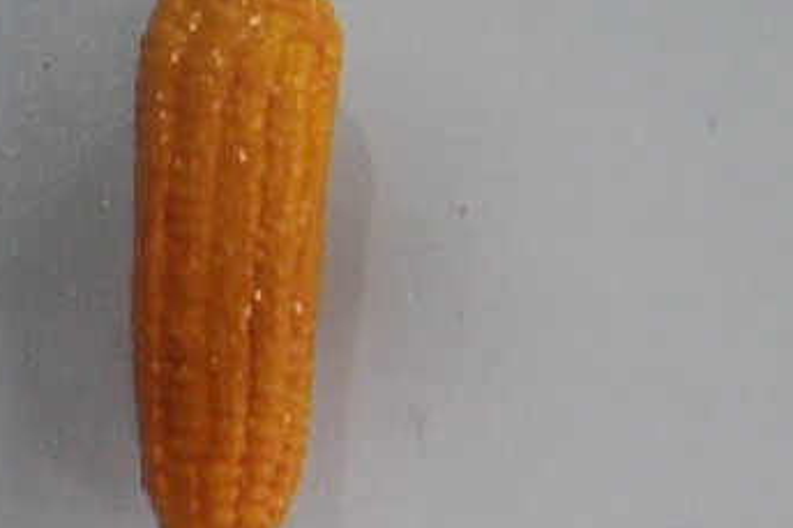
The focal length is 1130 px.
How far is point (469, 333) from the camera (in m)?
0.28
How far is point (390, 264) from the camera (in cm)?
28.2
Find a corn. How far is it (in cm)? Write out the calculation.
Location: (243, 42)
Edge pixels: (136, 258), (319, 274)
Span in pixels = √((319 − 136)² + (274 − 258)²) = 184 px
Real span ≈ 4.0 cm
Depth = focal length × real span ÷ span in pixels = 1130 × 4.0 ÷ 184 = 24.6 cm
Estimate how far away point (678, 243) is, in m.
0.29
